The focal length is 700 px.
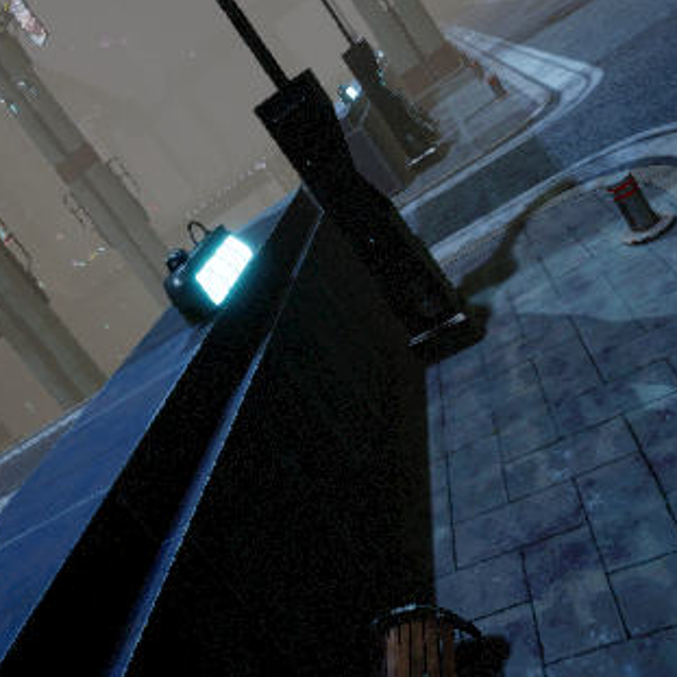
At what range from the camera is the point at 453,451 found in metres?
5.68

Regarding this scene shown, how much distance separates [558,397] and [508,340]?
1.25 meters

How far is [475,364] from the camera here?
6659 millimetres

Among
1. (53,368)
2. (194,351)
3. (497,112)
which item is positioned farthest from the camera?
(53,368)

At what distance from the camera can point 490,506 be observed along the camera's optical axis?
490 centimetres

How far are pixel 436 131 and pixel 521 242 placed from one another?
33.2 feet

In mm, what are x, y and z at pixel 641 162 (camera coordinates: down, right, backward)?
(-2058, 3370, -8503)

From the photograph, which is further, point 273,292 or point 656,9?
point 656,9

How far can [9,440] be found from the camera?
38.7 metres

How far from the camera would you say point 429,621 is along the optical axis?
3729 millimetres

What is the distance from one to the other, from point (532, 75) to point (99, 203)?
21851 mm

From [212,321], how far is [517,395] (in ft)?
8.38

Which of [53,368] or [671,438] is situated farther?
[53,368]

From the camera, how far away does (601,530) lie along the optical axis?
421 cm

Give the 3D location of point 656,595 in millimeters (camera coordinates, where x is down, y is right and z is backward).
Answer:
(1204, 1466, -3694)

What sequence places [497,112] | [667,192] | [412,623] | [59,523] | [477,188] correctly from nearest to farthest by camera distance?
[59,523] → [412,623] → [667,192] → [477,188] → [497,112]

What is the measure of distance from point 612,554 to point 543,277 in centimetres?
382

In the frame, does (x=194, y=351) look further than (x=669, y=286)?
No

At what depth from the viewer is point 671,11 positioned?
13.9 m

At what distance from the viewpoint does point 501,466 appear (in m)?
5.18

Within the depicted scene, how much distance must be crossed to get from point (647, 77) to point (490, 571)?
936 cm

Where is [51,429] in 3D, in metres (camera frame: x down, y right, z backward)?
(2.21, -7.08, -16.31)

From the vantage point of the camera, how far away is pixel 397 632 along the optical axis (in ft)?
12.4
